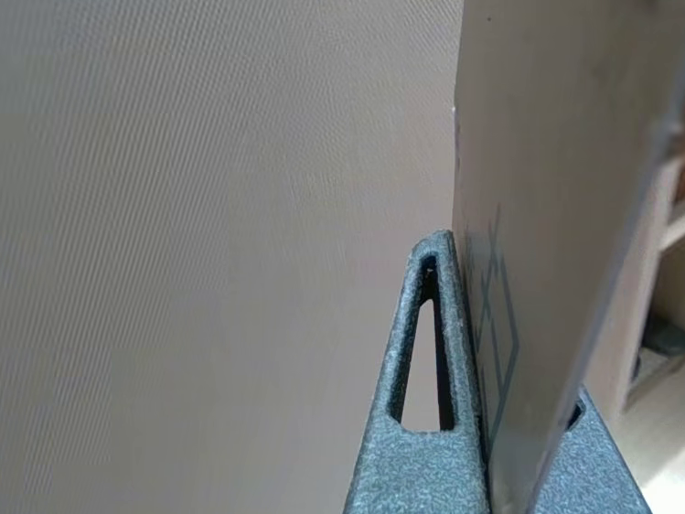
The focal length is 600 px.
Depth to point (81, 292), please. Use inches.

around 7.3 inches

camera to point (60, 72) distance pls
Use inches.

around 6.2 inches

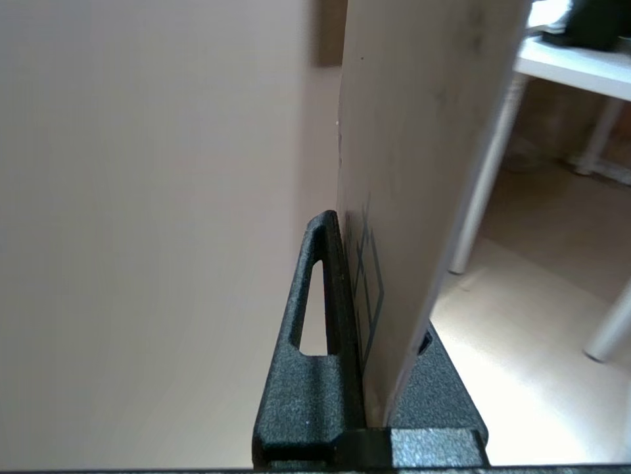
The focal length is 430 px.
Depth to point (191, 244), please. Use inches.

around 18.5 inches

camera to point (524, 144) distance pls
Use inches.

around 75.8 inches

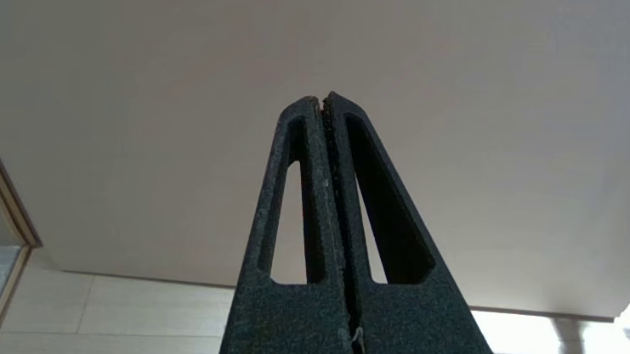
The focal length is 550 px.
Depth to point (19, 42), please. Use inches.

around 23.9 inches

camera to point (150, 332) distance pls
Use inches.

around 34.2 inches

